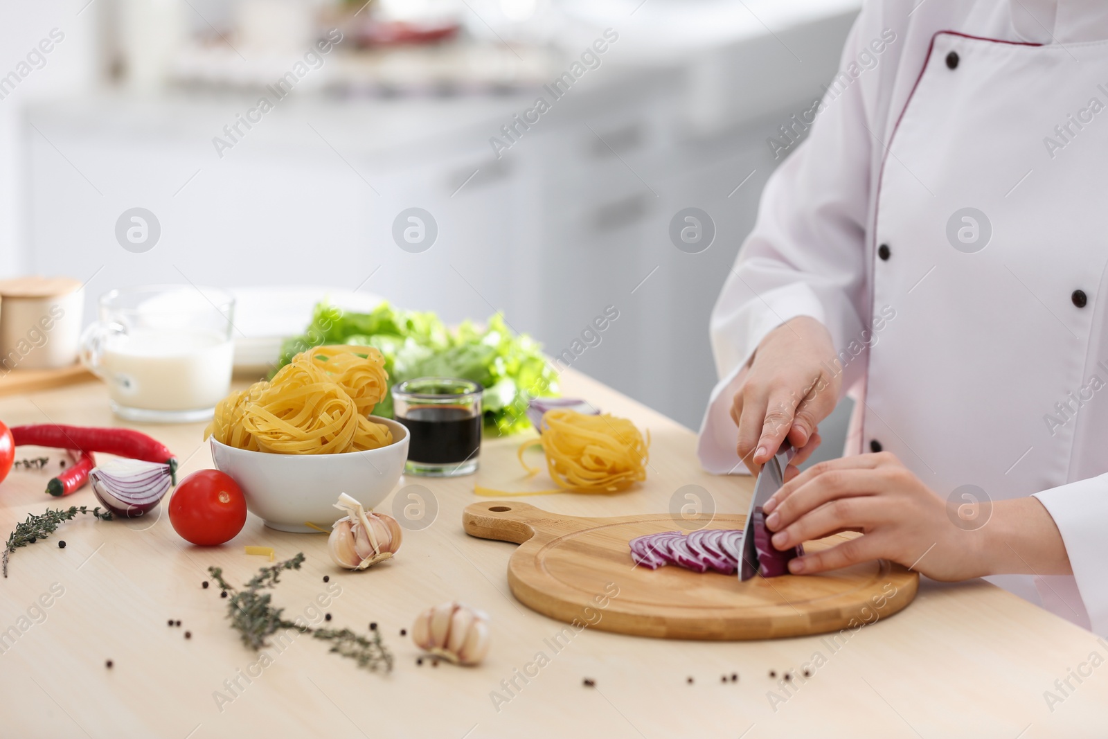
Compute the depth of the dried herb sprig at 271,618 in camera coordinates. A rough figure will do. Say it as you would aloud.
=> forty-one inches
Estimate the camera's range to the sliced red onion at 690,550. A rough figure will do. Say it as you would aloud.
=> forty-four inches
Estimate the distance from the camera to the glass pitcher of milk. A rough figure will do. Say it as you would aloud.
=> fifty-seven inches
Between the kitchen knife at 756,513 and the white ceramic bowl at 313,480, how far is it? A rough figure will do. Say it as you would aloud.
=> twelve inches
At what distance from the camera does the red chili pepper at 95,443 appear? A rough figure will do. Say it as you would aloud.
=> fifty-two inches
Which object has the greater depth, pixel 208,364 or pixel 1029,622?
=> pixel 208,364
How far away does the kitchen knife sit from the point where this was shot? A rough figure will do. Say it as you would aloud.
=> forty-five inches
Let me know the depth of the white ceramic bowl. A rough figure will do. Say it as you would aloud.
=> forty-six inches
